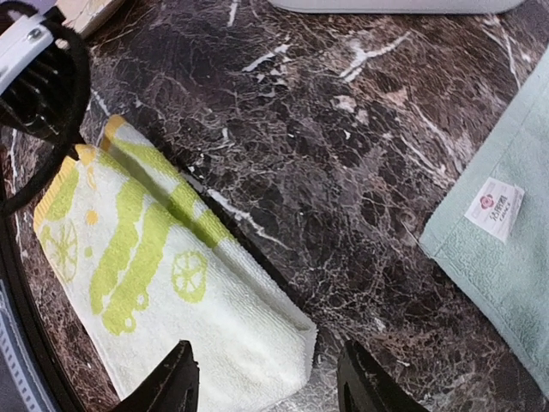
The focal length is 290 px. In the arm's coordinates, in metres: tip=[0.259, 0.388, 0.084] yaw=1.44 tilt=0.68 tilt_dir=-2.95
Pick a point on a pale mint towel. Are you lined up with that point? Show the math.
Pale mint towel: at (503, 278)
Spot straight below the gripper: (293, 326)
Gap right in the picture ≈ 0.125 m
Gap up in the picture ≈ 0.015 m
Picture right, in the arm's axes = (cos(yaw), sin(yaw)) = (cos(1.44), sin(1.44)) = (0.130, 0.991)
Picture up, in the arm's axes = (-sin(yaw), cos(yaw)) = (-0.991, 0.130)
Move = gap right * picture right + gap up * picture up = 0.125 * (0.130, 0.991) + 0.015 * (-0.991, 0.130) = (0.001, 0.126) m
Target = tip + move = (0.259, 0.388) + (0.001, 0.126) = (0.260, 0.514) m
Length of the move = sqrt(0.001^2 + 0.126^2) = 0.126 m
Lined up (within 0.02 m)? 0.126 >= 0.02, so no
